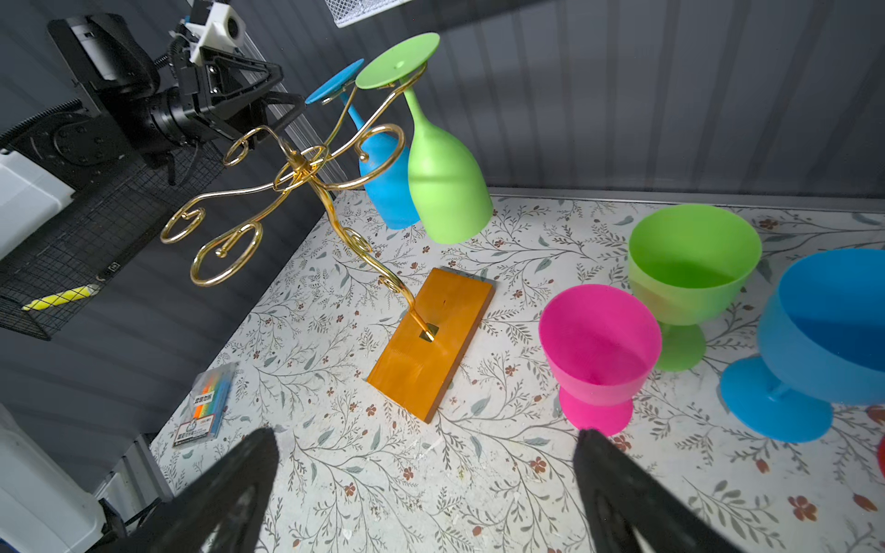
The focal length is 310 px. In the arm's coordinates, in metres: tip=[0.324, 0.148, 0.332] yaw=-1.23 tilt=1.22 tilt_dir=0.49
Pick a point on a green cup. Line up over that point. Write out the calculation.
Green cup: at (696, 248)
Spot straight below the gripper: (543, 527)
Error right in the image ≈ 0.197 m
Error up in the image ≈ 0.176 m
Image right, in the arm's axes = (cos(yaw), sin(yaw)) = (cos(-1.23), sin(-1.23)) = (0.334, -0.942)
Image up, in the arm's axes = (-sin(yaw), cos(yaw)) = (0.942, 0.334)
Move = error right × image right + error up × image up = 0.197 × (0.334, -0.942) + 0.176 × (0.942, 0.334) = (0.232, -0.127) m
New position = tip + move = (0.324, 0.148) + (0.232, -0.127) = (0.556, 0.021) m
Distance to move = √(0.232² + (-0.127)²) = 0.264 m
Lined up before the move (within 0.02 m)? 0.264 ≥ 0.02, so no
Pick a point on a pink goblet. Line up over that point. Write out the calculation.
Pink goblet: at (597, 329)
Spot straight below the gripper: (543, 527)
Error right in the image ≈ 0.095 m
Error up in the image ≈ 0.127 m
Image right, in the arm's axes = (cos(yaw), sin(yaw)) = (cos(-1.23), sin(-1.23)) = (0.334, -0.942)
Image up, in the arm's axes = (-sin(yaw), cos(yaw)) = (0.942, 0.334)
Move = error right × image right + error up × image up = 0.095 × (0.334, -0.942) + 0.127 × (0.942, 0.334) = (0.151, -0.047) m
New position = tip + move = (0.324, 0.148) + (0.151, -0.047) = (0.475, 0.101) m
Distance to move = √(0.151² + (-0.047)²) = 0.158 m
Lined up before the move (within 0.02 m)? 0.158 ≥ 0.02, so no
